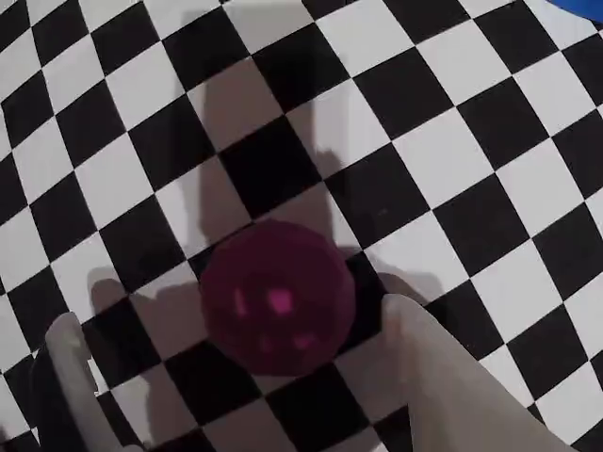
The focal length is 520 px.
Query: What is the direct line distance between point <527, 259> and the pink ball at <279, 299>? [mm] A rough figure will do. Digits only.
Result: 67
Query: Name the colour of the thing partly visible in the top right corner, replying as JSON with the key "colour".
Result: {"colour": "blue"}
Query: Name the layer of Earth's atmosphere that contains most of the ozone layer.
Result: The stratosphere
Query: How far from the camera would you say the pink ball at <279, 299> is? [mm] A rough figure will do. Digits only.
Result: 101
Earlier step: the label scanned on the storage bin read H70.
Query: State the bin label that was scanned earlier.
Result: H70
Query: Calculate the distance from point <436, 96> to point <540, 121>. [mm] A rough figure will do. Digits only.
Result: 30
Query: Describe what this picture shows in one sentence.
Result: A dark pink, faceted round object sits on a black-and-white checkered surface between the two fingers of a gripper, with a bit of something blue at the top right corner.
